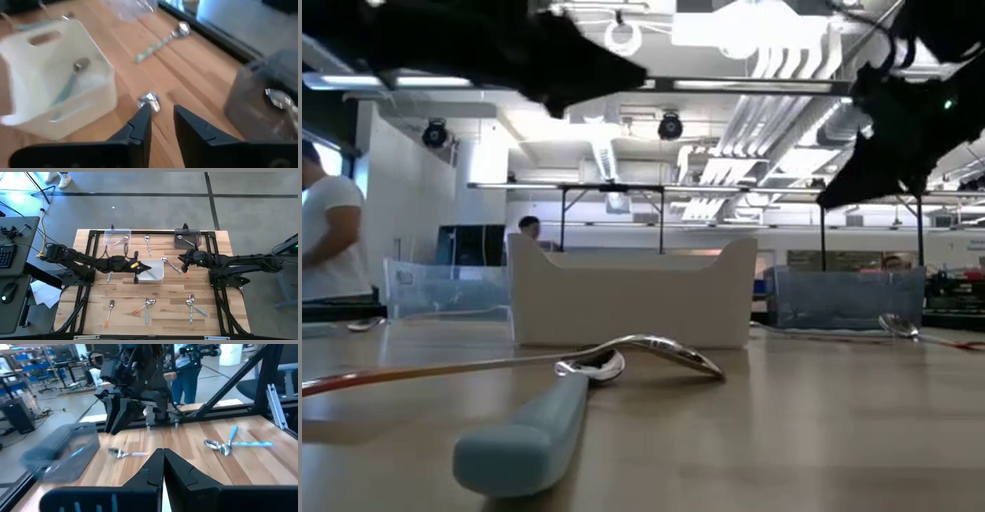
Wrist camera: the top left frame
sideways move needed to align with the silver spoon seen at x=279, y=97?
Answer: About 20.7 cm to the right, I think.
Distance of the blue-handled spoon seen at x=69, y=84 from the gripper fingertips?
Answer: approx 24.8 cm
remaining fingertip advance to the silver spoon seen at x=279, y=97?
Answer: Roughly 13.6 cm ahead of the tips.
